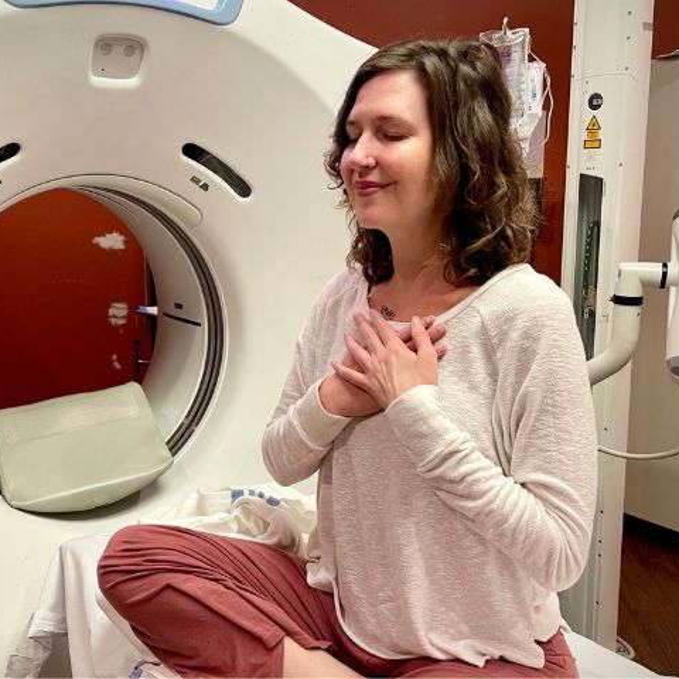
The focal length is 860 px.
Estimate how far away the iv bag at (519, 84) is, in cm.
174.3
